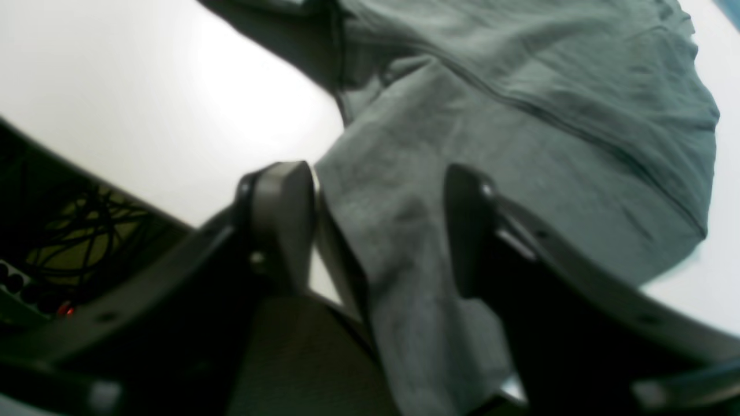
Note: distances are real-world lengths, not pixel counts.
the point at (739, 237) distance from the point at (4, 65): 38.9 centimetres.
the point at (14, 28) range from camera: 12.3 centimetres.
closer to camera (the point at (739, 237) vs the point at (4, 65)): The point at (4, 65).
